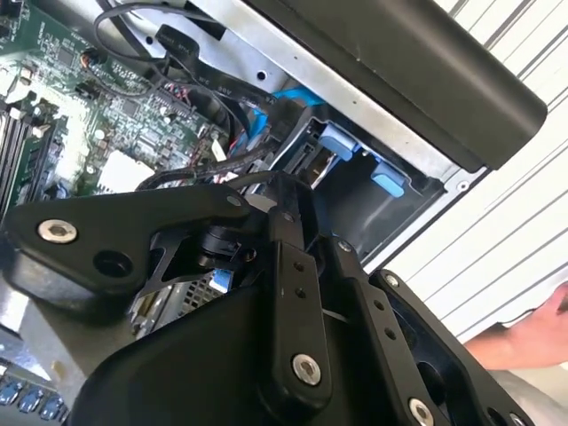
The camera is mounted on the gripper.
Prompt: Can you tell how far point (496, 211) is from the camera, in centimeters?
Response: 33.5 cm from the camera.

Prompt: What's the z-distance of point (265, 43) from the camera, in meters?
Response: 0.129 m or so.

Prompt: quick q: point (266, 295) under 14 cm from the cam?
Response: Yes

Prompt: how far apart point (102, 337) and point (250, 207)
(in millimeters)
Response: ~60 mm

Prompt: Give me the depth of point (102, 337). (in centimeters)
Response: That's 6.7 cm.

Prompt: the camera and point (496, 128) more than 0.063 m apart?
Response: Yes

